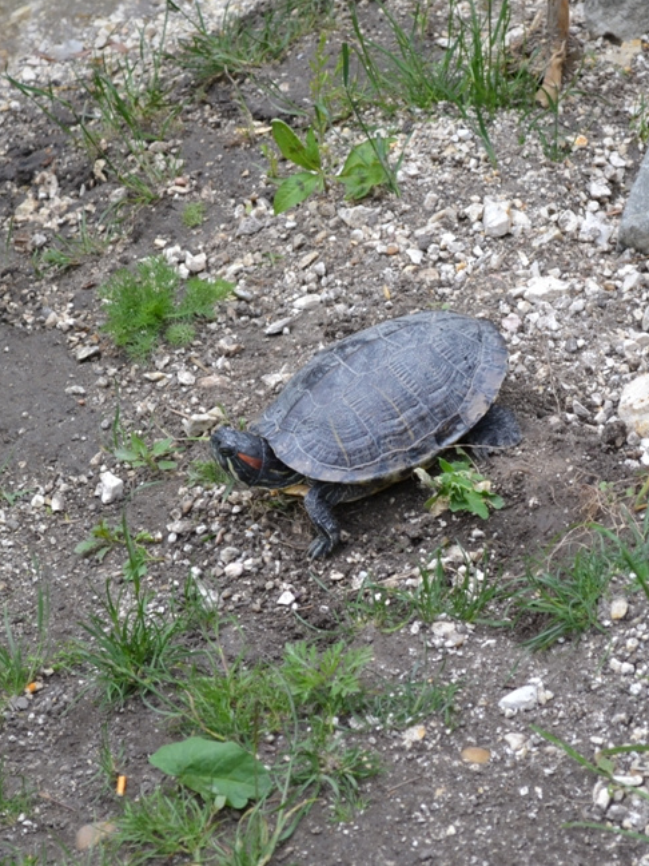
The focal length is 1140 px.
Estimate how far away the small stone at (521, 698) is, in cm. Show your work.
Opposite edges: (497, 704), (540, 692)
Real size ~ 12.9 cm
Size in the image = sqrt((540 - 497)**2 + (704 - 692)**2) = 45 px
Distance from the camera = focal length * real size / size in the image = 1140 * 12.9 / 45 = 326.8 cm
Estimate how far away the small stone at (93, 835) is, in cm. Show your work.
Opposite edges: (75, 842), (116, 825)
Real size ~ 12.5 cm
Size in the image = sqrt((116 - 75)**2 + (842 - 825)**2) = 44 px
Distance from the camera = focal length * real size / size in the image = 1140 * 12.5 / 44 = 323.9 cm
